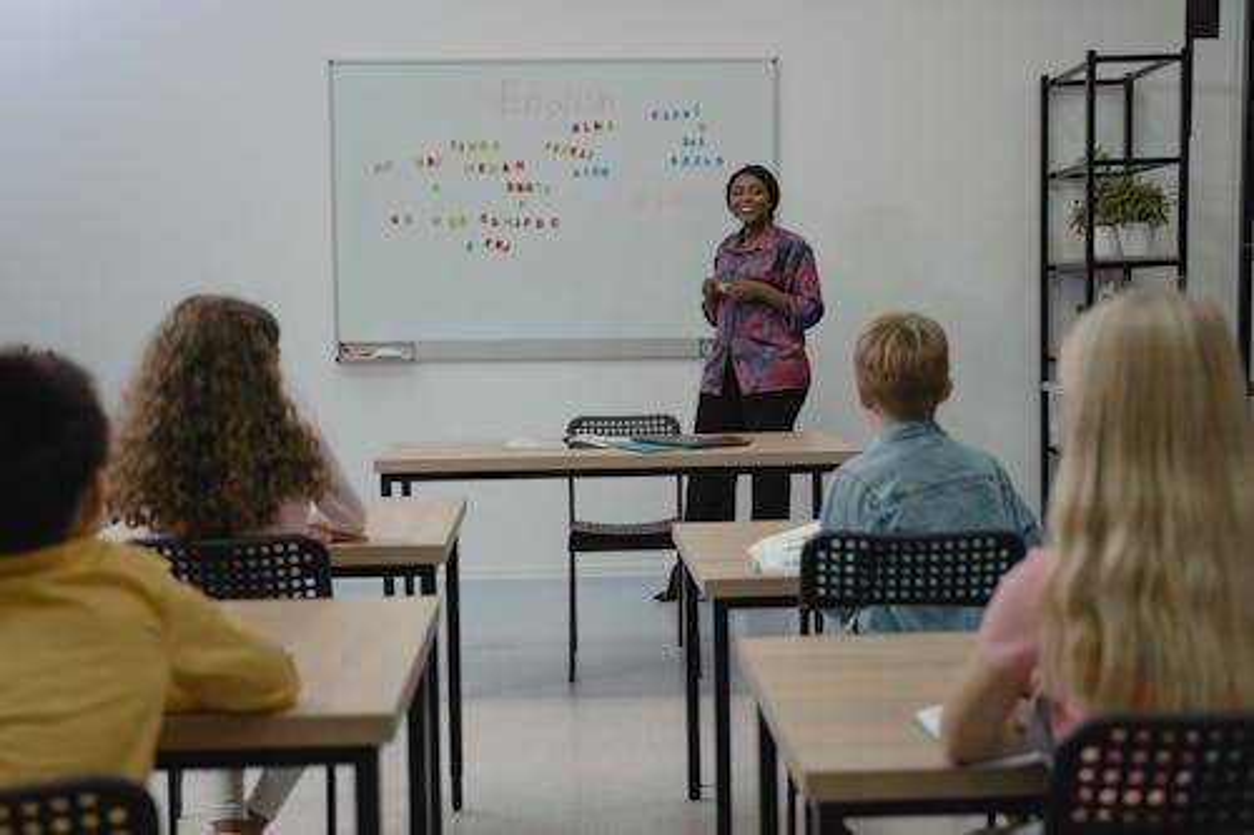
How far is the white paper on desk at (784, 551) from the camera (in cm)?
225.0
